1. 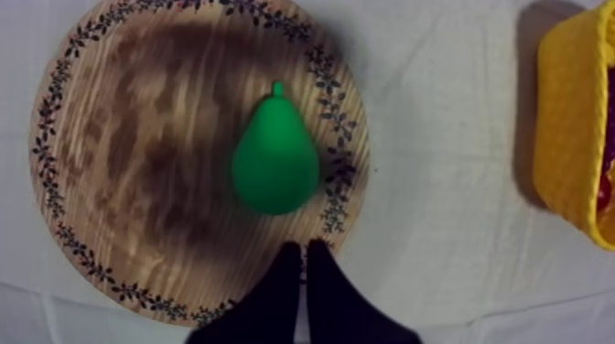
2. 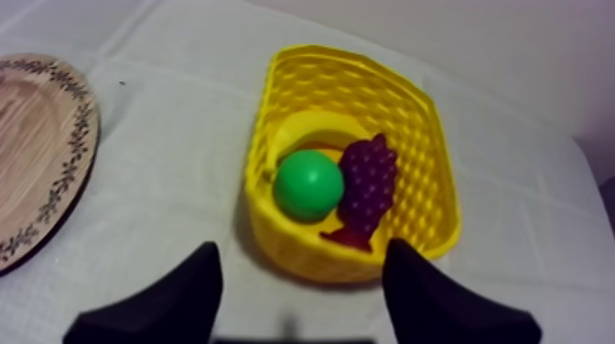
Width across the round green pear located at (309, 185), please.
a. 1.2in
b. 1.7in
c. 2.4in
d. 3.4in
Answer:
c. 2.4in
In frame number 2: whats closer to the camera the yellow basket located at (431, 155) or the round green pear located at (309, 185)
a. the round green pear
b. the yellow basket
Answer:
a. the round green pear
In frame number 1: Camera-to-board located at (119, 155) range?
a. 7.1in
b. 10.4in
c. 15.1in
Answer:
b. 10.4in
